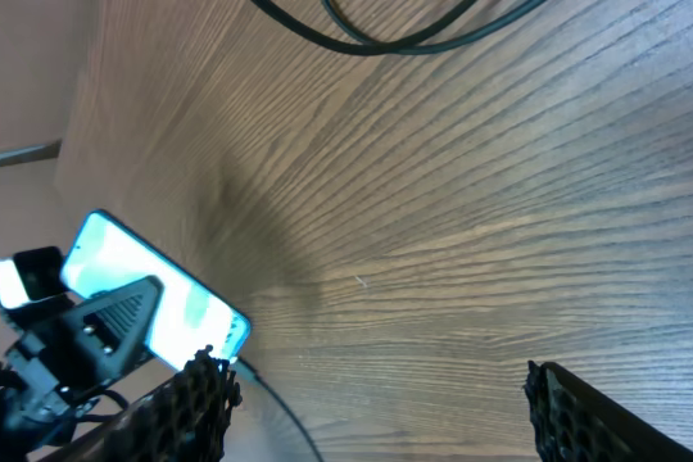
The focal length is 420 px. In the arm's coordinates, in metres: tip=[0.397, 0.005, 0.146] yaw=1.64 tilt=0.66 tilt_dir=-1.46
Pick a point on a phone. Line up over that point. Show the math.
Phone: at (113, 258)
Going straight down, the gripper lands at: (582, 189)
Error right in the picture: about -0.292 m
Error up in the picture: about -0.087 m
Picture right, in the arm's axes = (cos(yaw), sin(yaw)) = (cos(1.64), sin(1.64)) = (-0.069, 0.998)
Picture up, in the arm's axes = (-sin(yaw), cos(yaw)) = (-0.998, -0.069)
Move = error right * picture right + error up * picture up = -0.292 * (-0.069, 0.998) + (-0.087) * (-0.998, -0.069) = (0.107, -0.285) m
Target = tip + move = (0.397, 0.005) + (0.107, -0.285) = (0.504, -0.280) m
Distance to move = sqrt(0.107^2 + (-0.285)^2) = 0.304 m
Lined up already (within 0.02 m)? 0.304 >= 0.02, so no
